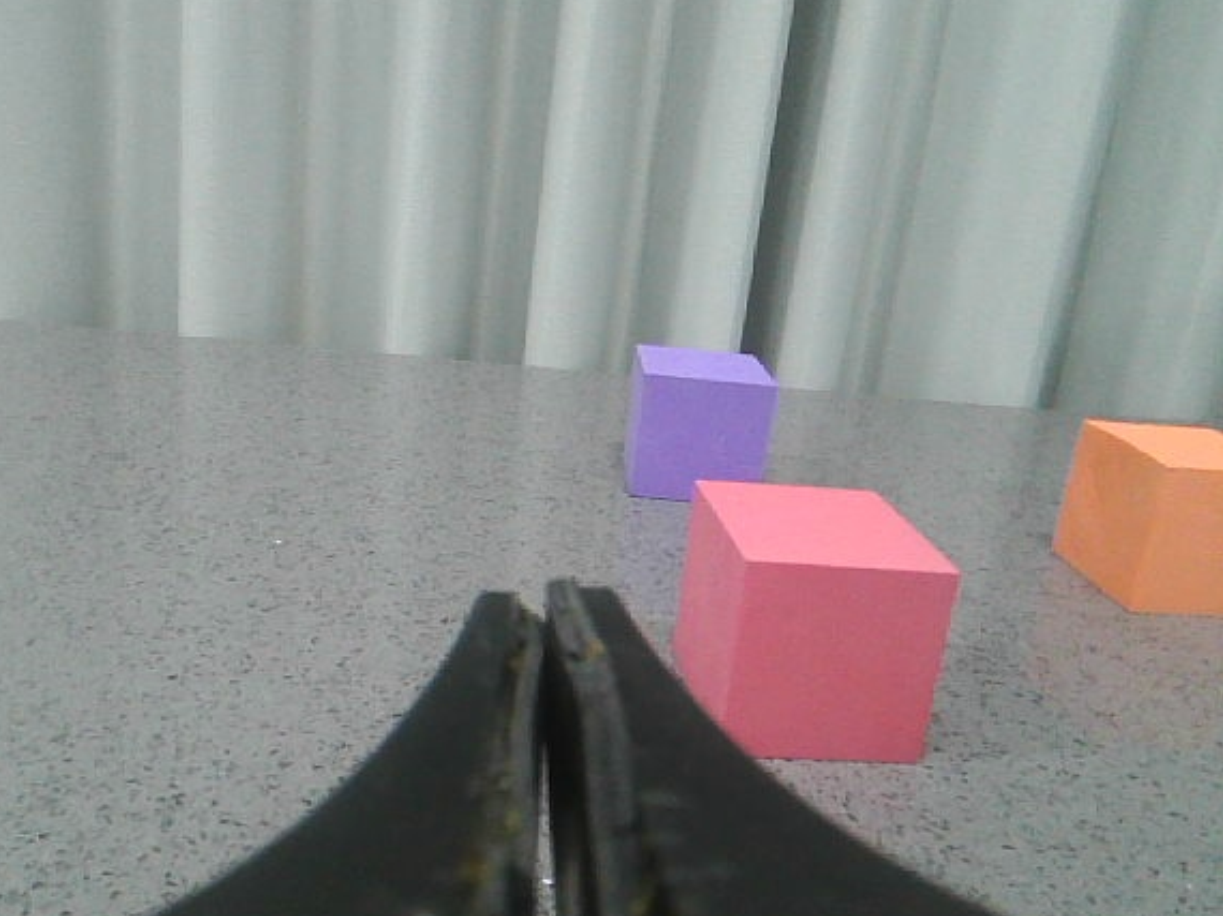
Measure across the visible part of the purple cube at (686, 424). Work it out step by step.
Physical size ≈ 6.5 cm
Edges: (629, 419), (770, 432)
Apparent size = √((770 - 629)² + (432 - 419)²) = 142 px
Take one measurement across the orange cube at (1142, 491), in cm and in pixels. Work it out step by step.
Physical size ≈ 8.0 cm
Edges: (1136, 610), (1146, 423)
Apparent size = √((1146 - 1136)² + (610 - 423)²) = 187 px
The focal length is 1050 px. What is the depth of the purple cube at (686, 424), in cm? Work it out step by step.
Depth = focal length · physical size / apparent size = 1050 · 6.5 / 142 = 48.1 cm
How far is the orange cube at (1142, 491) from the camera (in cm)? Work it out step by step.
Depth = focal length · physical size / apparent size = 1050 · 8.0 / 187 = 44.9 cm
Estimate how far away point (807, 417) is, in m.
0.656
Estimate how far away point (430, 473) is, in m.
0.494
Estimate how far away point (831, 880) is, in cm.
6.4
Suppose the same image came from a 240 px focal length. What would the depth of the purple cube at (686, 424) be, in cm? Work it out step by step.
Depth = focal length · physical size / apparent size = 240 · 6.5 / 142 = 11.0 cm
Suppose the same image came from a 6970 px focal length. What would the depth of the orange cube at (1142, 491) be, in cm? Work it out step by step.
Depth = focal length · physical size / apparent size = 6970 · 8.0 / 187 = 298.2 cm
